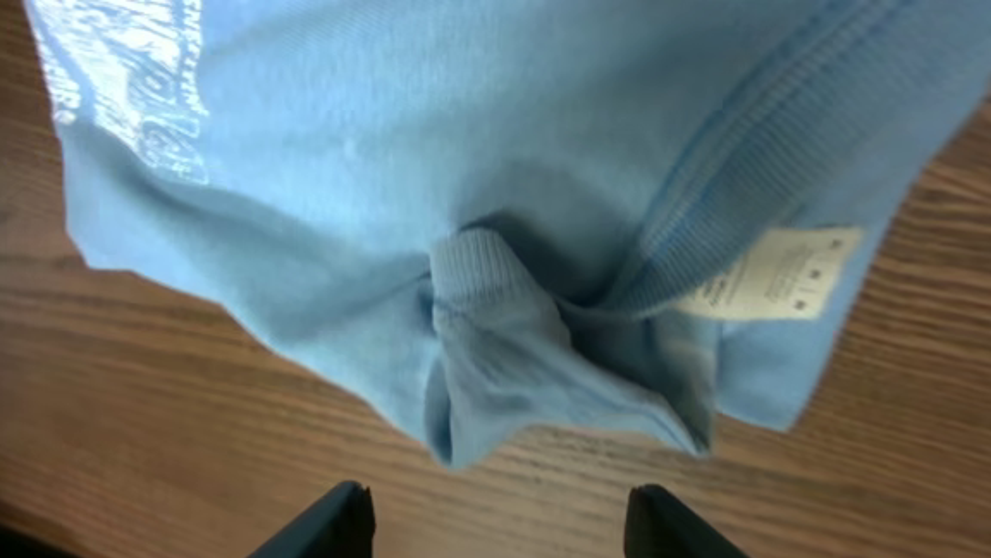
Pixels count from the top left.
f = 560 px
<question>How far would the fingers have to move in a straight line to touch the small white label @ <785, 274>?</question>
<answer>93 mm</answer>
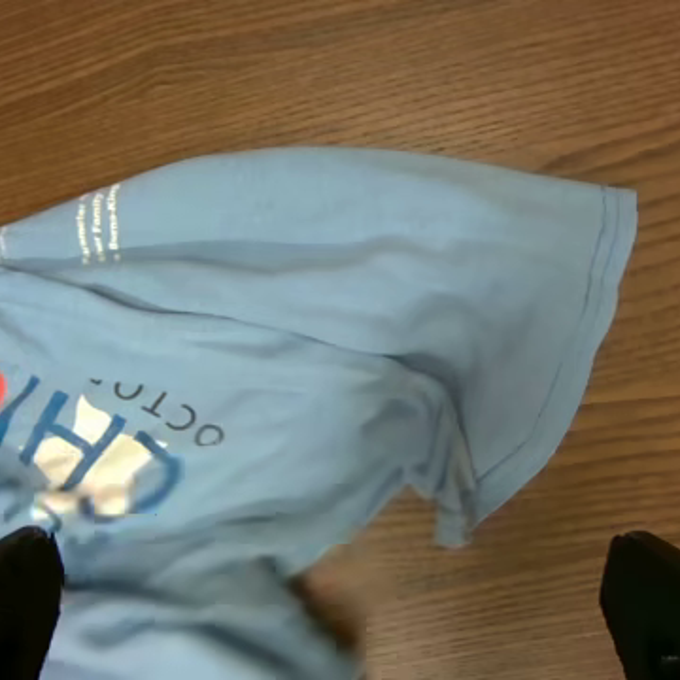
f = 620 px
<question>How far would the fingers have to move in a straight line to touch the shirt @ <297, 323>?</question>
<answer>215 mm</answer>
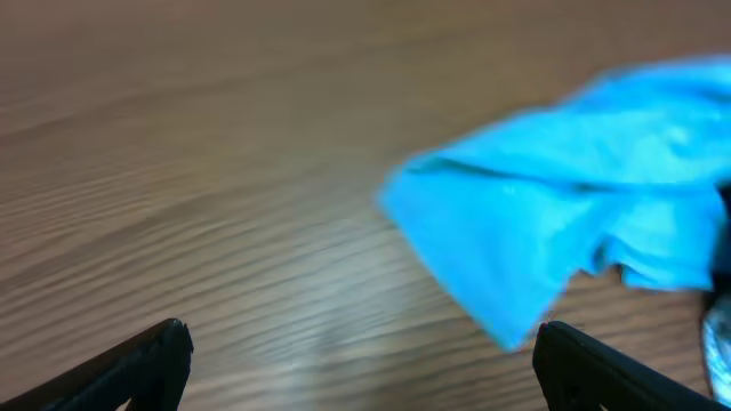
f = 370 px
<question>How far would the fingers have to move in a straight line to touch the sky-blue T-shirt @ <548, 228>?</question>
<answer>175 mm</answer>
